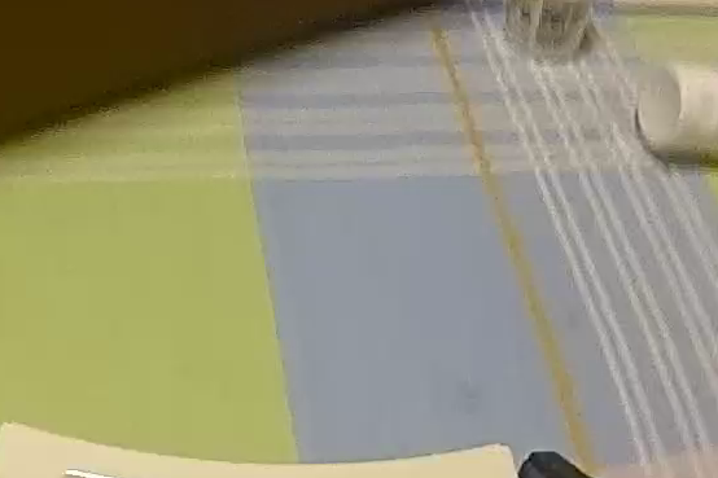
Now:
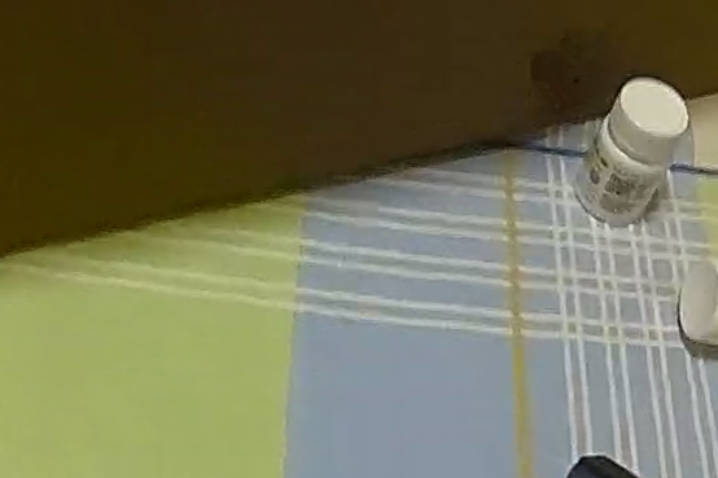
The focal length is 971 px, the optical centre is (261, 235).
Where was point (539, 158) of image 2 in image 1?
[463, 14]
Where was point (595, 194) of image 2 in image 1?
[529, 33]
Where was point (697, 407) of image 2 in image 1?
[686, 216]
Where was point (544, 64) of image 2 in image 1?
out of view
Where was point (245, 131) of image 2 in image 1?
out of view
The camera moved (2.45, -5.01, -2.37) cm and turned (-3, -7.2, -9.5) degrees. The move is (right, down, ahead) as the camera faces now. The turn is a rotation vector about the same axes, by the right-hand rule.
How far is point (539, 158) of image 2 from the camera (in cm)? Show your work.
Same point in image 1: (463, 14)
Lens distortion: too large to triangulate
Depth ≈ 33.1 cm
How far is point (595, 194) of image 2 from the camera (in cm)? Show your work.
Same point in image 1: (529, 33)
Lens distortion: too large to triangulate
Depth ≈ 31.1 cm
